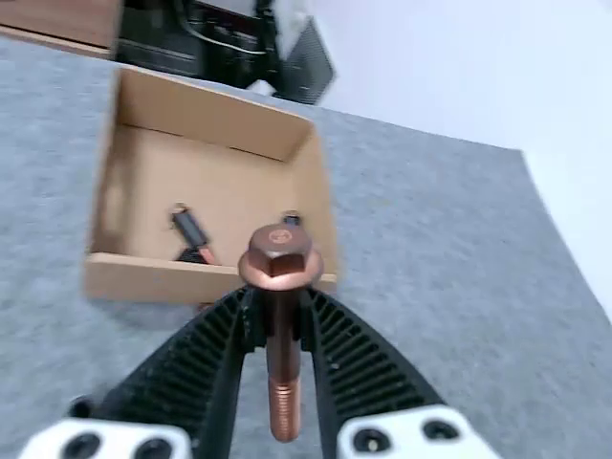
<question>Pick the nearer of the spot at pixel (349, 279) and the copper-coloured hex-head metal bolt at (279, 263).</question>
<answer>The copper-coloured hex-head metal bolt at (279, 263) sits closer.</answer>
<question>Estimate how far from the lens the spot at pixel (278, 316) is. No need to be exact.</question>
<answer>The camera is 12 cm from the spot at pixel (278, 316).</answer>
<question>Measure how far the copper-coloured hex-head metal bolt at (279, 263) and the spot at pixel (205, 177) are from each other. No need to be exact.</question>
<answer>They're about 35 cm apart.</answer>
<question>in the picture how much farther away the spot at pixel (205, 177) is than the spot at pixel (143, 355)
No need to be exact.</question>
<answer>Just about 12 cm.</answer>
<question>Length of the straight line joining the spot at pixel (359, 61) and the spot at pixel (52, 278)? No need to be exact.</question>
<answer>~78 cm</answer>
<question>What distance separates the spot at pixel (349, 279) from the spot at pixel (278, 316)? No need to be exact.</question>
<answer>My estimate is 33 cm.</answer>
